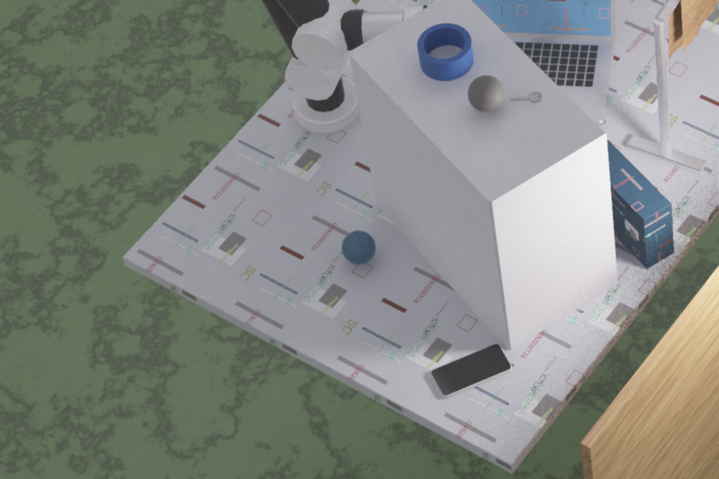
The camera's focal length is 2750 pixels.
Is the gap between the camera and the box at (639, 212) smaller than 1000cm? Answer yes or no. Yes
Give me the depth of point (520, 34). It's 560cm away.
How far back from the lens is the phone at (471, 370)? 510cm.
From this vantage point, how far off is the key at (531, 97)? 492cm, roughly.
